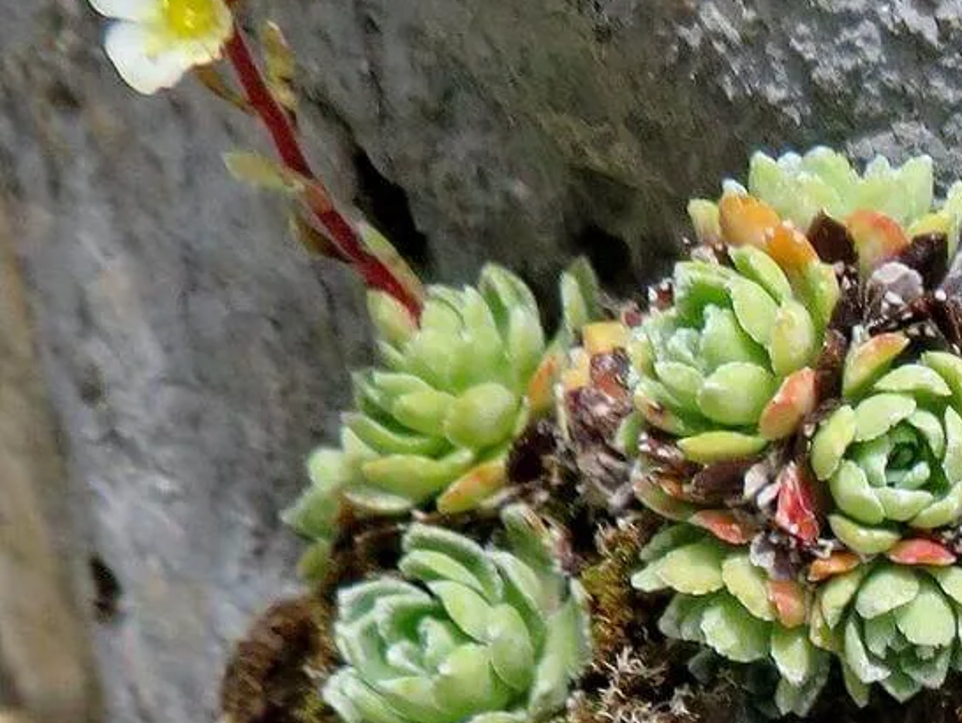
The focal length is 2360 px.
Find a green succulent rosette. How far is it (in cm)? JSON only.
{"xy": [439, 401], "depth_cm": 14.0}
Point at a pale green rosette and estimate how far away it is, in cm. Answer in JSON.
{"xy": [843, 191], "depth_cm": 13.4}
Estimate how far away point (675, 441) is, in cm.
13.3
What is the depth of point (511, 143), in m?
0.149
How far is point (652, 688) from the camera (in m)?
0.138
